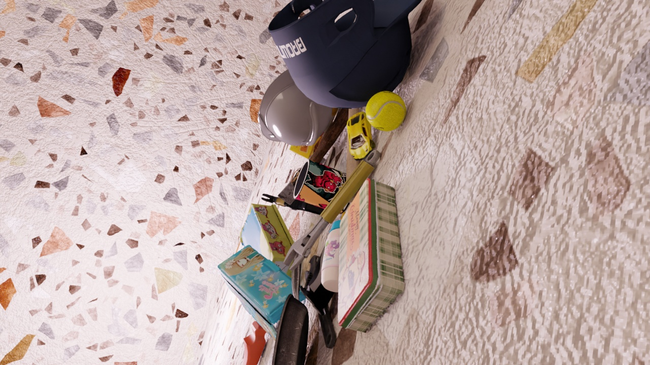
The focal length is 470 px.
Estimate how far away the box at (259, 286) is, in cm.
103.1
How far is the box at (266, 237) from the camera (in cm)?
117.7
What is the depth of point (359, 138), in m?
0.867
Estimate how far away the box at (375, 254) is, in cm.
66.3
